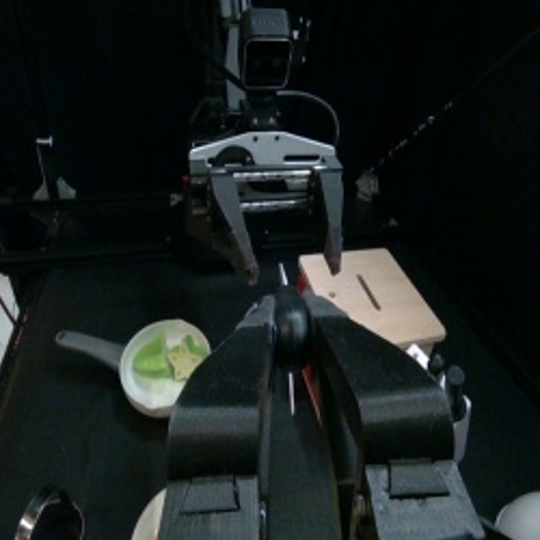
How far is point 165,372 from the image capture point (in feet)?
1.670

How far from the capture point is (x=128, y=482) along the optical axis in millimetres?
416

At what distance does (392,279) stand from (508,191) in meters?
0.285

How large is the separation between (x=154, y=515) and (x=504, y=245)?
2.185 ft

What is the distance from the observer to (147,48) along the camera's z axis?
2.583ft

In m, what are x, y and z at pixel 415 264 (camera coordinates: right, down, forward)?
(0.352, -0.010, 0.812)

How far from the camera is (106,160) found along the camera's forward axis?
0.869 meters

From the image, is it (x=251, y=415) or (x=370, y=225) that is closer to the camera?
(x=251, y=415)

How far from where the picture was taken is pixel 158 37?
78.3 cm

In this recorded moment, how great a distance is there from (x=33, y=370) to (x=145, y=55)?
1.870ft

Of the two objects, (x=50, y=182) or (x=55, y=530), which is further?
(x=50, y=182)

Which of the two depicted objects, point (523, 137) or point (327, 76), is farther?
point (327, 76)

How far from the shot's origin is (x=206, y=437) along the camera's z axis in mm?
72

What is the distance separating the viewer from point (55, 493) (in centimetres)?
33.6

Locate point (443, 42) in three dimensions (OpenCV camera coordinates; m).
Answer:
(0.389, -0.383, 0.746)

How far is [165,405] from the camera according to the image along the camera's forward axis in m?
0.473

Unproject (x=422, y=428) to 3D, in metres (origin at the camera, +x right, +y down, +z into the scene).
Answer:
(0.032, 0.025, 0.072)

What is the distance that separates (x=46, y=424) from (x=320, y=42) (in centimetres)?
82.0

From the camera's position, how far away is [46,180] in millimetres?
839

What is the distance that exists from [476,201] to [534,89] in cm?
17.4

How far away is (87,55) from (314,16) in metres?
0.534

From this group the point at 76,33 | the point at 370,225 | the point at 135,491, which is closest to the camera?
the point at 135,491

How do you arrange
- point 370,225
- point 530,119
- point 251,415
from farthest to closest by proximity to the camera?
1. point 370,225
2. point 530,119
3. point 251,415
